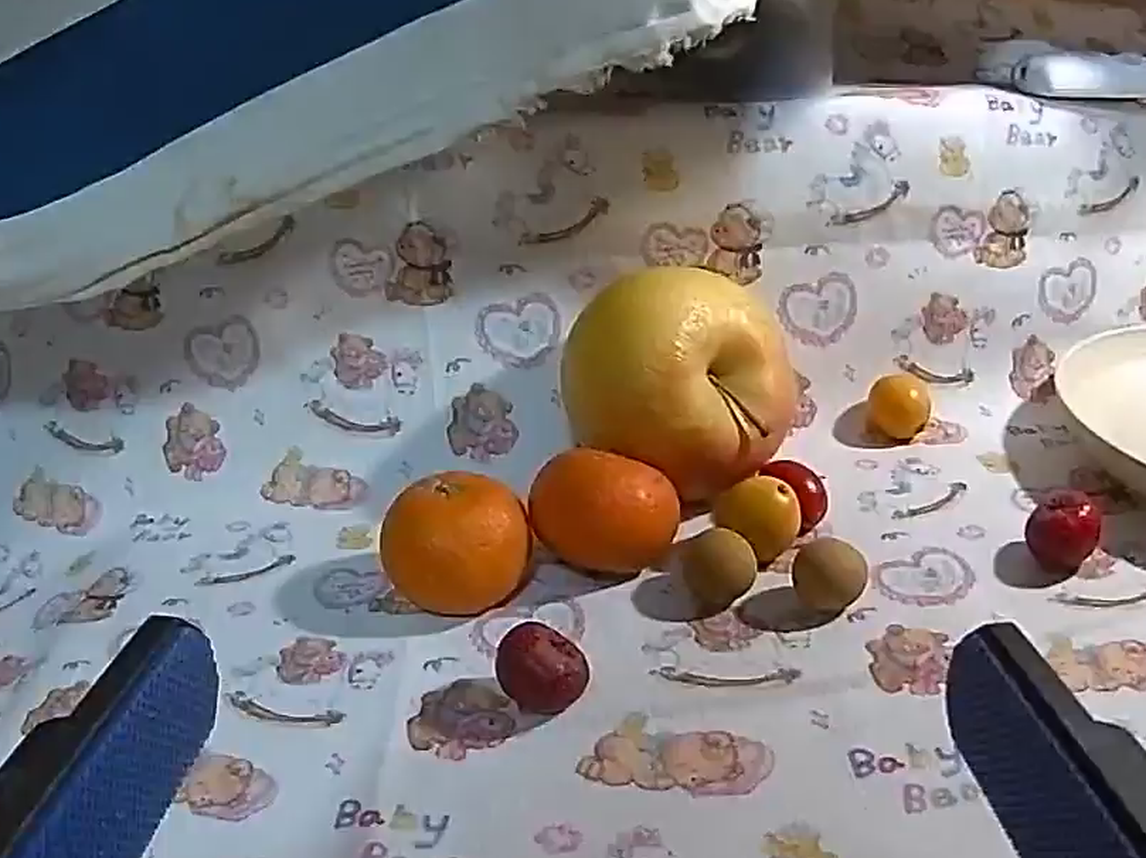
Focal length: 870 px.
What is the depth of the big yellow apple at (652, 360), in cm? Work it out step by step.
Real size ≈ 8.8 cm
Endpoints: (576, 319), (787, 432)
Size in pixels = sqrt((787 - 576)^2 + (432 - 319)^2) = 239 px
Distance = focal length * real size / size in pixels = 870 * 8.8 / 239 = 32.0 cm
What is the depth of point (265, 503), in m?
0.358
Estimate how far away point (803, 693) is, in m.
0.226
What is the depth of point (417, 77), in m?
0.274
